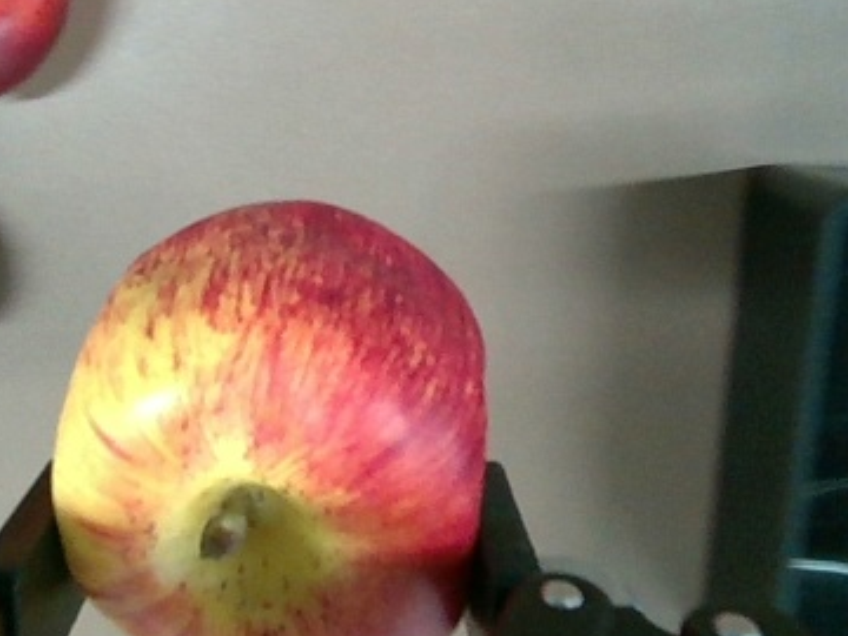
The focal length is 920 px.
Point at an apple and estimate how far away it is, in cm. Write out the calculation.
Location: (267, 469)
Opposite edges: (61, 416), (481, 476)
Span in pixels = sqrt((481 - 61)^2 + (476 - 416)^2) = 424 px
Real span ≈ 6.0 cm
Distance = focal length * real span / span in pixels = 920 * 6.0 / 424 = 13.0 cm
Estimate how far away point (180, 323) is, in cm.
12.5
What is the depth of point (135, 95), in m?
0.397
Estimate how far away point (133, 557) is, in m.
0.126
